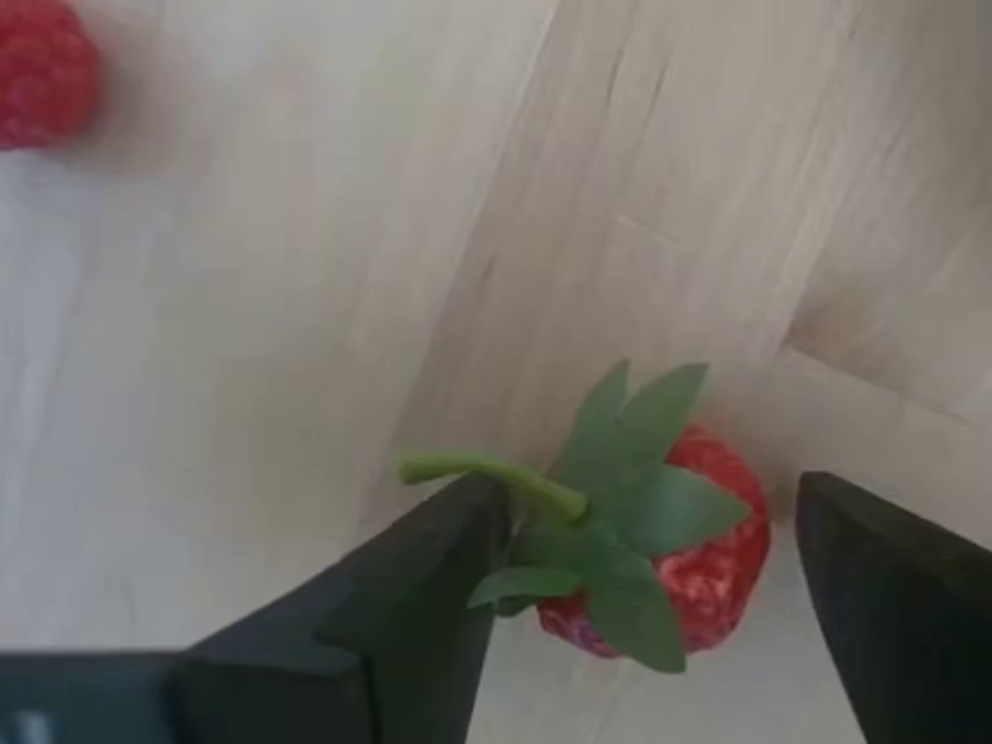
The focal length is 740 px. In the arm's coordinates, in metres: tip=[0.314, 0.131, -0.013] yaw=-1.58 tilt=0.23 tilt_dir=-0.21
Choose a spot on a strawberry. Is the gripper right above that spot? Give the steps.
Strawberry: pixel (654, 548)
Where the gripper would land: (642, 528)
Offset right in the image ≈ 0.000 m
Offset up in the image ≈ 0.000 m
Image right, in the arm's axes = (cos(yaw), sin(yaw)) = (cos(-1.58), sin(-1.58)) = (-0.009, -1.000)
Image up, in the arm's axes = (-sin(yaw), cos(yaw)) = (1.000, -0.009)
Move = offset right × image right + offset up × image up = 0.000 × (-0.009, -1.000) + 0.000 × (1.000, -0.009) = (0.000, 0.000) m
Target = tip + move = (0.314, 0.131) + (0.000, 0.000) = (0.314, 0.131) m
Distance to move = √(0.000² + 0.000²) = 0.000 m
Lined up (within 0.02 m)? 0.000 < 0.02, so yes
